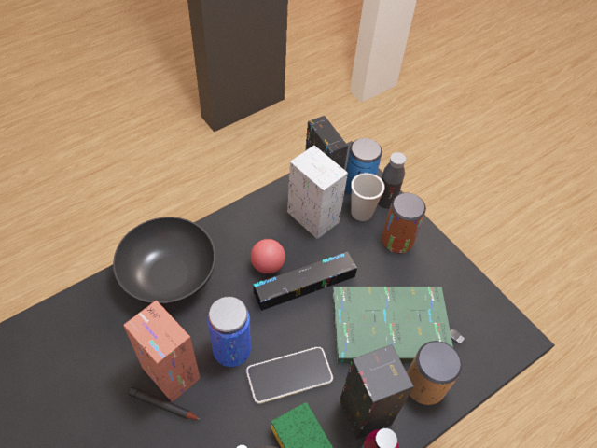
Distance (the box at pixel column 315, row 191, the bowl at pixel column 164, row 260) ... 32.9 cm.
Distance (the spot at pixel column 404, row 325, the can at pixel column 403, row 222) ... 19.0 cm.
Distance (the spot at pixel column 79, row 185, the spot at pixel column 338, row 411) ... 165.6 cm.
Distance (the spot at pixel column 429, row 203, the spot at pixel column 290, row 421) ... 152.0 cm.
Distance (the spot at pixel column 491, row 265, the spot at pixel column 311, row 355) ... 131.6 cm.
